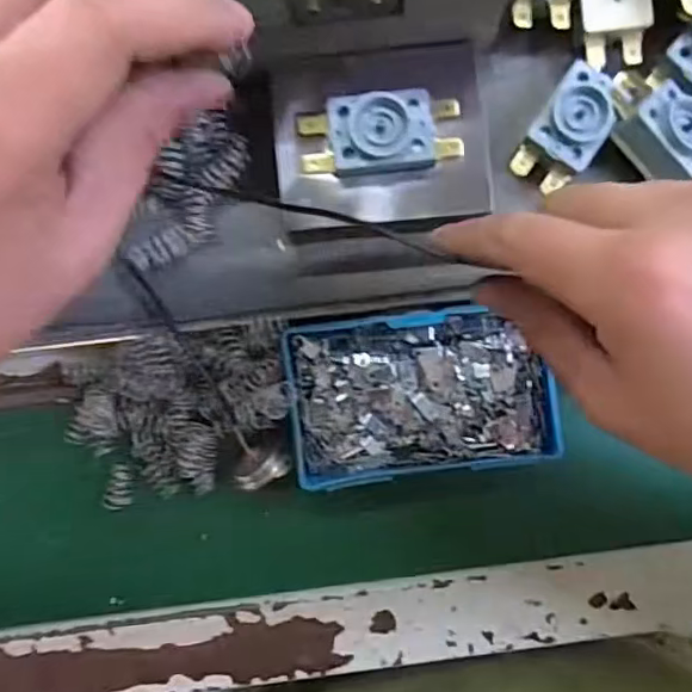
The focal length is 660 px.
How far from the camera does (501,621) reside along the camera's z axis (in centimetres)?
30.5

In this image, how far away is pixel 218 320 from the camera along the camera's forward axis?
283mm

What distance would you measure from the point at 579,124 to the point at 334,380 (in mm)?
147

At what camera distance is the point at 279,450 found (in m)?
0.293

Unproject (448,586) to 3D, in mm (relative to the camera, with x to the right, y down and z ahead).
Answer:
(48, 112, 306)

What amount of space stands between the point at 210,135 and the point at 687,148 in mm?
187

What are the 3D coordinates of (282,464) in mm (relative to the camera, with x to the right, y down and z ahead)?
(-28, 52, 292)

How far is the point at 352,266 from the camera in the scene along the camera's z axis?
28.4cm

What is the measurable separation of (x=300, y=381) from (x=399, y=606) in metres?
0.115

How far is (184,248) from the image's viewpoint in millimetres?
274

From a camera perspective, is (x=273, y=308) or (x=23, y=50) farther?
(x=273, y=308)

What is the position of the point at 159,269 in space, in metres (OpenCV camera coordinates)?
(-0.075, -0.031, 0.275)

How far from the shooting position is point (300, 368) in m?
0.294

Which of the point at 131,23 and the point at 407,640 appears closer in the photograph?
the point at 131,23

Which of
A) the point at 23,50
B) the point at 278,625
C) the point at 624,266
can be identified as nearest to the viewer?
the point at 23,50

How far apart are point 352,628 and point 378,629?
1.2cm

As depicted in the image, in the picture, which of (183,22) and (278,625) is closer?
(183,22)

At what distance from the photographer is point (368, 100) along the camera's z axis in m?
0.244

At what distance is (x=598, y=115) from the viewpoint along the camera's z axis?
0.840ft

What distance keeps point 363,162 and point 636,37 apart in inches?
4.86

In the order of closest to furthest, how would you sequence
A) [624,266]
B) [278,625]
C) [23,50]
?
[23,50], [624,266], [278,625]

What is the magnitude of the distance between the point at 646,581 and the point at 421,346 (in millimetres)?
154

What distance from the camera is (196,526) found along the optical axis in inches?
12.25
